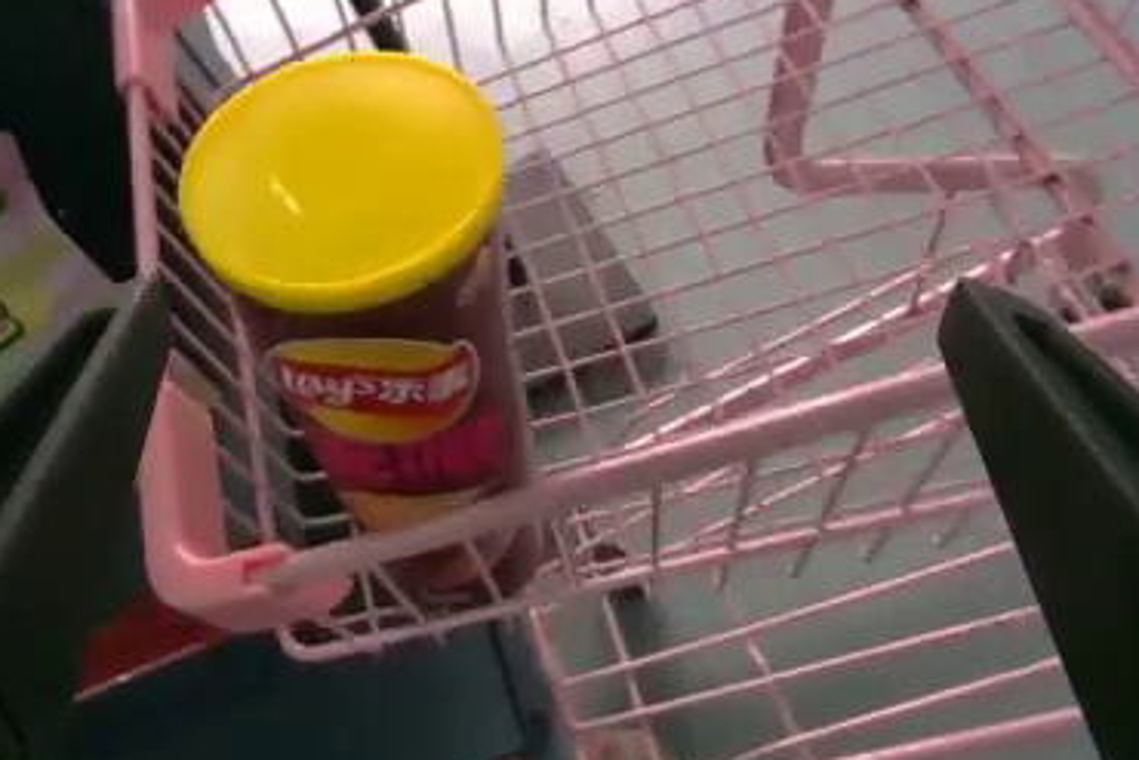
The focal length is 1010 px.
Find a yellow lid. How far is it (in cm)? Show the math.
Position in the image: (343, 164)
Endpoints: (180, 183), (503, 183)
Size in the image = 503 − 180 = 323 px
Physical size ≈ 6.9 cm
Depth = focal length × physical size ÷ size in the image = 1010 × 6.9 ÷ 323 = 21.6 cm
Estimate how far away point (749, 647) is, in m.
0.902
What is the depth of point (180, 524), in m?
0.284
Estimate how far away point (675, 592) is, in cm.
96.1
